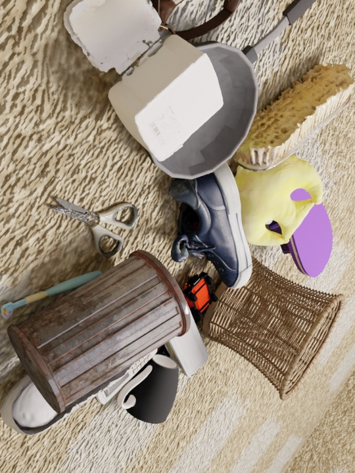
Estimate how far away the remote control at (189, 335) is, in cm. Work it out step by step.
Edge pixels: (185, 306), (185, 355)
Actual size across the view ≈ 8.9 cm
Apparent size = 355 - 306 = 49 px
Focal length ≈ 600 px
Depth = focal length * actual size / apparent size = 600 * 8.9 / 49 = 109.0 cm
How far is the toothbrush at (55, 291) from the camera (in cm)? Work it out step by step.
Edge pixels: (0, 314), (98, 270)
Actual size across the view ≈ 13.7 cm
Apparent size = sqrt((98 - 0)^2 + (314 - 270)^2) = 107 px
Depth = focal length * actual size / apparent size = 600 * 13.7 / 107 = 76.8 cm
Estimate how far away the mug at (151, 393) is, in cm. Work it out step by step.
Edge pixels: (175, 362), (134, 417)
Actual size across the view ≈ 12.0 cm
Apparent size = sqrt((175 - 134)^2 + (417 - 362)^2) = 69 px
Depth = focal length * actual size / apparent size = 600 * 12.0 / 69 = 104.3 cm
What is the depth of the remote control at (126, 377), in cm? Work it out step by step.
Edge pixels: (96, 400), (157, 350)
Actual size across the view ≈ 13.2 cm
Apparent size = sqrt((157 - 96)^2 + (400 - 350)^2) = 79 px
Depth = focal length * actual size / apparent size = 600 * 13.2 / 79 = 100.3 cm
